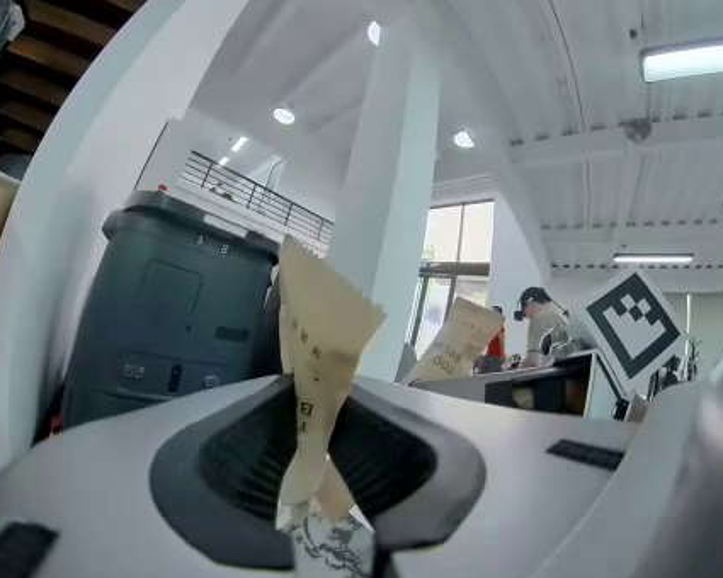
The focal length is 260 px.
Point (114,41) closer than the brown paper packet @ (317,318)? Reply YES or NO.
NO
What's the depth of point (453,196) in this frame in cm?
around 622.8 cm
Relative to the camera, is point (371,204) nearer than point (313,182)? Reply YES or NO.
YES
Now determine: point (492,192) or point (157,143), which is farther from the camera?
point (492,192)
